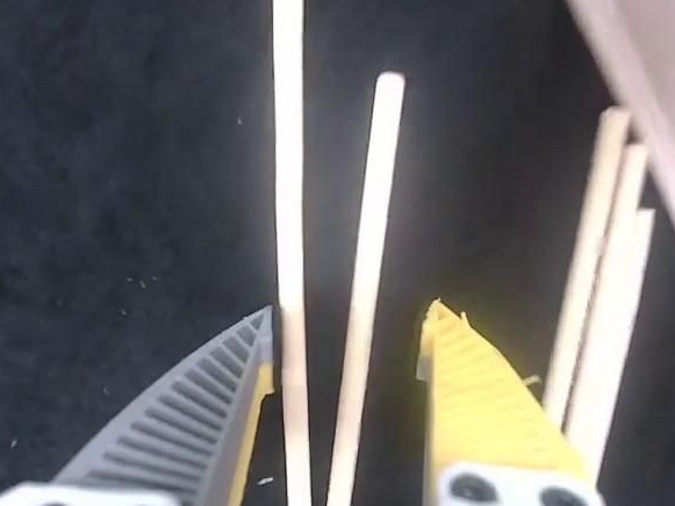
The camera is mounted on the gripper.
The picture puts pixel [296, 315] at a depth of 13cm.
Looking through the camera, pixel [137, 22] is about 10cm away.
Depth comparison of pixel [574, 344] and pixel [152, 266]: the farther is pixel [574, 344].
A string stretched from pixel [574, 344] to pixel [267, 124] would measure 10cm.
